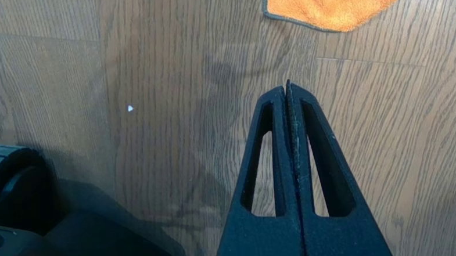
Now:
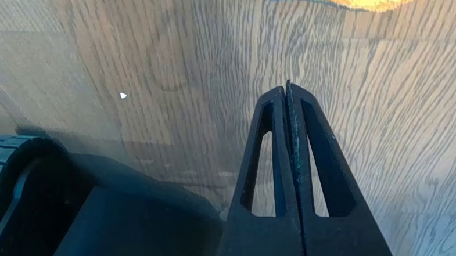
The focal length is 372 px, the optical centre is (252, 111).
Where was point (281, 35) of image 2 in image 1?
[270, 52]
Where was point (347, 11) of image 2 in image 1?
[320, 33]
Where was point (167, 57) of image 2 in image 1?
[178, 69]
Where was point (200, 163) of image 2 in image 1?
[184, 195]
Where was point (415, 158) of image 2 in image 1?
[380, 189]
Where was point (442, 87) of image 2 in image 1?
[394, 108]
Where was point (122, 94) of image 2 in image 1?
[129, 107]
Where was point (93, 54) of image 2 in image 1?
[116, 63]
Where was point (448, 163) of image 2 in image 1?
[410, 196]
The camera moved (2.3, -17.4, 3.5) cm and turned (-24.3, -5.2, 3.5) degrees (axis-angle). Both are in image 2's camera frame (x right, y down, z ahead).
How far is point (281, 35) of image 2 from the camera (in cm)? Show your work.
In image 1: (270, 52)
Lens distortion: small
With the camera's turn undone = (270, 52) rotated by (24.3, 5.2, -3.5) degrees = (301, -137)
Disparity in y = -137 − 35 = -172 px
Pixels from centre = -137 − 111 = -248 px
Depth = (focal length × move down − pixels from centre × move ahead) / disparity = (372 × (-17.4) − (-248) × 3.5) / (-172) = (-6472.8 − (-868)) / (-172) = -5604.8 / (-172) = 32.6 cm
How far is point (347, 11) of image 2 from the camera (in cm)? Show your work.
In image 1: (320, 33)
Lens distortion: small
With the camera's turn undone = (320, 33) rotated by (24.3, 5.2, -3.5) degrees = (363, -172)
Disparity in y = -172 − 11 = -183 px
Pixels from centre = -172 − 111 = -283 px
Depth = (focal length × move down − pixels from centre × move ahead) / disparity = (372 × (-17.4) − (-283) × 3.5) / (-183) = (-6472.8 − (-990.5)) / (-183) = -5482.3 / (-183) = 30.0 cm
